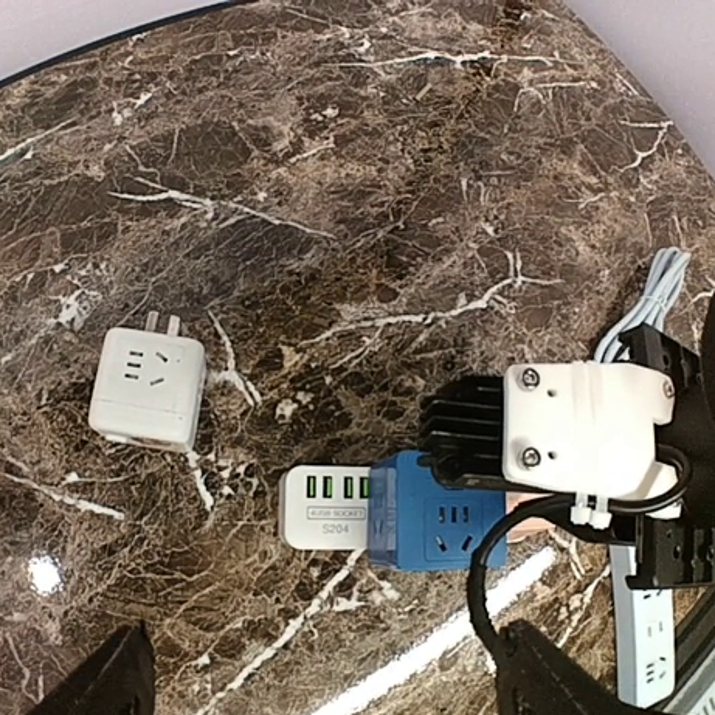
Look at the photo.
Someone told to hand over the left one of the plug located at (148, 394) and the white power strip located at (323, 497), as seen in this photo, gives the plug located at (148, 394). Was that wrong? No
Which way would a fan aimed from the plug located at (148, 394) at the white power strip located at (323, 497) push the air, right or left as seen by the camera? Right
